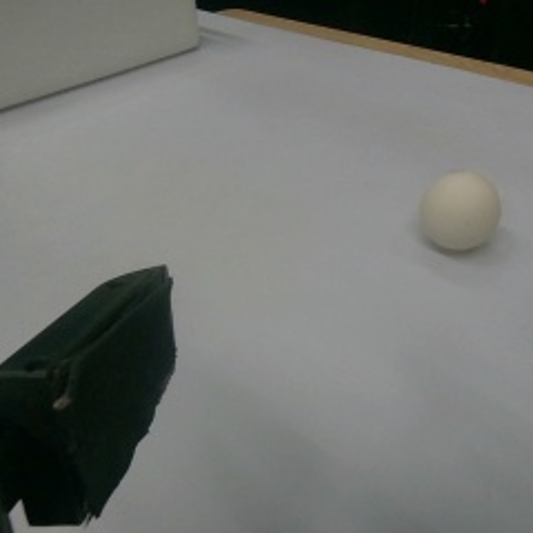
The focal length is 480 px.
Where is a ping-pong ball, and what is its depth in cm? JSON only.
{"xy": [460, 209], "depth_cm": 23.2}
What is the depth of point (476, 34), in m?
1.58
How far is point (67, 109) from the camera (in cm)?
39.9
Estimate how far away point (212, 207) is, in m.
0.29
